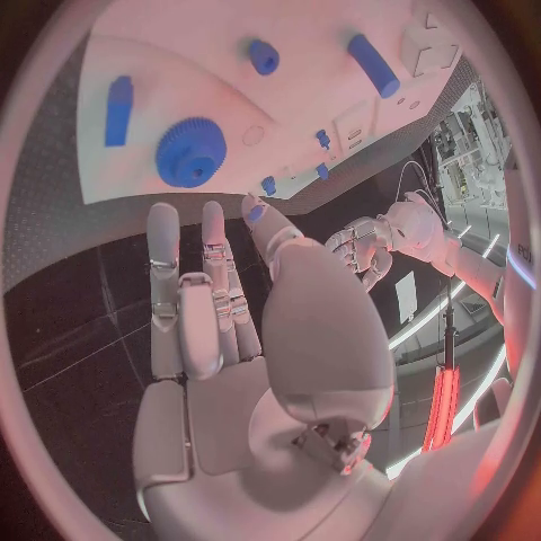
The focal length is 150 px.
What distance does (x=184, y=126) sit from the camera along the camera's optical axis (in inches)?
3.12

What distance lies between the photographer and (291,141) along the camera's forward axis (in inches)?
6.51

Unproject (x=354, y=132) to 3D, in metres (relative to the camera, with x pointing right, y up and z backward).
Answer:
(0.134, 0.166, -0.170)

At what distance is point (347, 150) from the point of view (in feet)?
0.729

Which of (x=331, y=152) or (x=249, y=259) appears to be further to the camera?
(x=249, y=259)

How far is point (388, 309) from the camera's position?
0.949 m

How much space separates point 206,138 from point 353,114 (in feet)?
0.575

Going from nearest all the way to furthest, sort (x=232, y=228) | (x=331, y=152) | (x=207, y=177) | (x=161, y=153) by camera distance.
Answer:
(x=161, y=153) → (x=207, y=177) → (x=331, y=152) → (x=232, y=228)

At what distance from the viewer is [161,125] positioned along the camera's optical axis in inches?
2.82

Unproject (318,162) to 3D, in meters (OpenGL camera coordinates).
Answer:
(0.101, 0.165, -0.255)

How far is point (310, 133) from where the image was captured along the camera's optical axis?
16.3cm

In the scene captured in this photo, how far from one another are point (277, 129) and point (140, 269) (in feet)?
2.265

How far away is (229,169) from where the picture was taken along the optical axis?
0.166m

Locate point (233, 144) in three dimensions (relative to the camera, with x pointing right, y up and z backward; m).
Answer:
(-0.032, 0.101, -0.131)

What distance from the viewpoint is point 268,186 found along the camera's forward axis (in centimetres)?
22.7

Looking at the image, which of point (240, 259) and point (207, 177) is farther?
point (240, 259)

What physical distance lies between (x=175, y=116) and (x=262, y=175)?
15.7cm

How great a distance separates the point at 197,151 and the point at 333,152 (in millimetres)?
242

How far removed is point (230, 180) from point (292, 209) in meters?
0.381

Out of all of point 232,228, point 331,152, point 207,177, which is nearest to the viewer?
point 207,177

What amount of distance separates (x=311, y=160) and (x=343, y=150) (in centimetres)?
6.2

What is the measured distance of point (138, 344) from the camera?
0.469 m
